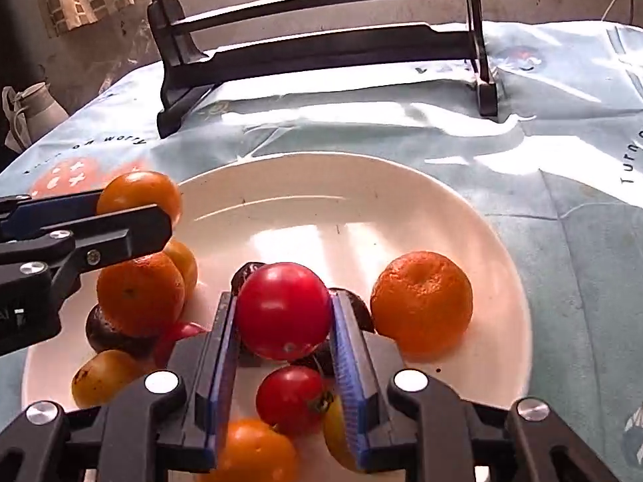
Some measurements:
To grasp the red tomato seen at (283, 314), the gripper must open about twenty-six millimetres.
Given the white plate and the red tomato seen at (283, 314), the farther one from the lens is the white plate.
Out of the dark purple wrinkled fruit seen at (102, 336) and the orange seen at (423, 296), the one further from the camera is the dark purple wrinkled fruit.
